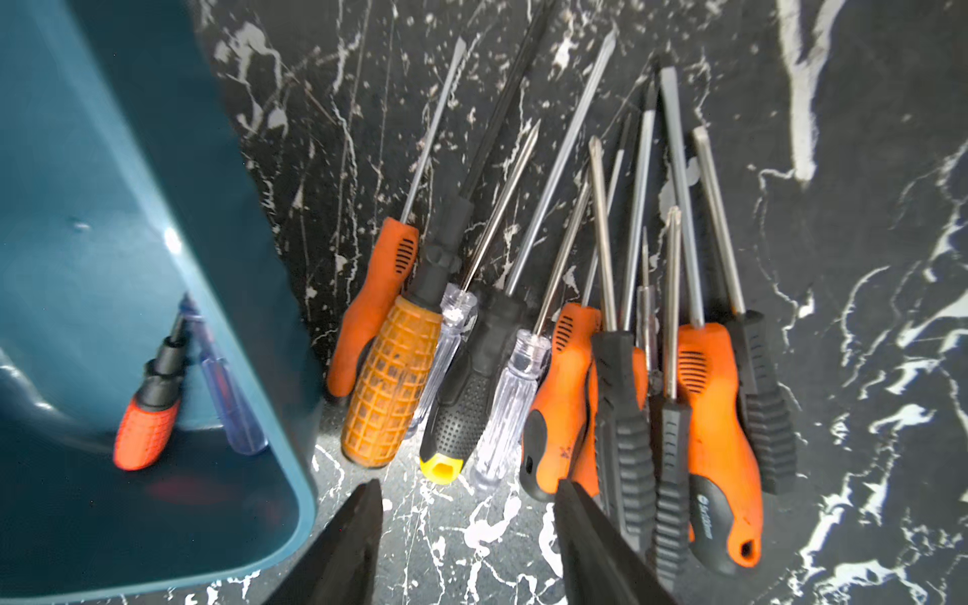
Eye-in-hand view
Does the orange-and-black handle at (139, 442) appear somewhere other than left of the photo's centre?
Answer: No
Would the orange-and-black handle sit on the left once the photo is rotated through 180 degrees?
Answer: No
